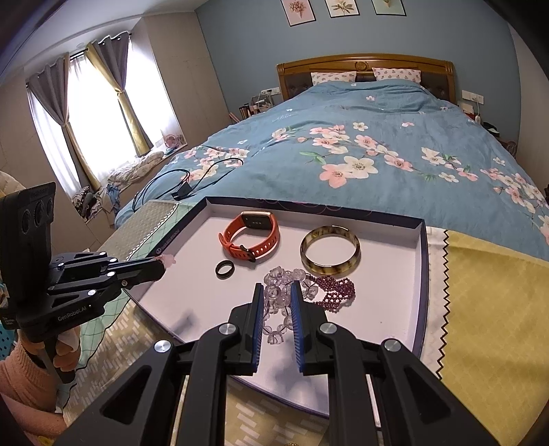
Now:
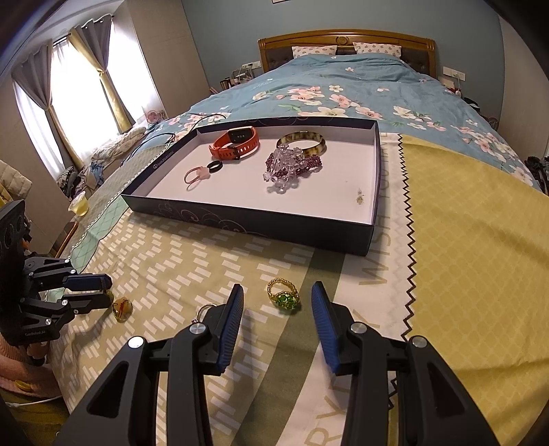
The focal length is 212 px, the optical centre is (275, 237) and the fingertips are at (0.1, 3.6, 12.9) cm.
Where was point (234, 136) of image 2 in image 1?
[249, 221]
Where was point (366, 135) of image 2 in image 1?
[408, 234]
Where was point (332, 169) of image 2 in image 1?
[367, 296]
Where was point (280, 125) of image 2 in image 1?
[306, 212]
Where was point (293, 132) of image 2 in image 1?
[321, 225]
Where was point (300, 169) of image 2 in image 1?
[329, 303]
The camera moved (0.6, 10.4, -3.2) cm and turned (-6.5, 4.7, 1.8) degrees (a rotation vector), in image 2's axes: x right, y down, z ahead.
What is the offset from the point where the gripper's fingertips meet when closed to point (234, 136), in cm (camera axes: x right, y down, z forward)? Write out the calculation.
Same point in image 1: (249, 221)
Lens distortion: too large to triangulate
Depth by eye ≈ 28.6 cm
Right of the camera ≈ -6.2 cm
Down from the camera ≈ -15.2 cm
From the fingertips = (right, down, depth) − fingertips = (-6.2, -15.2, 28.6) − (0.1, 3.6, 12.9) = (-6.3, -18.8, 15.7) cm
Between the fingers? no
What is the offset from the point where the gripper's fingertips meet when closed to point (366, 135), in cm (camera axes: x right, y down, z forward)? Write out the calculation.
Same point in image 1: (408, 234)
Lens distortion: too large to triangulate
Depth by eye ≈ 22.9 cm
Right of the camera ≈ 11.6 cm
Down from the camera ≈ -13.1 cm
From the fingertips = (right, down, depth) − fingertips = (11.6, -13.1, 22.9) − (0.1, 3.6, 12.9) = (11.5, -16.7, 10.0) cm
Between the fingers? no
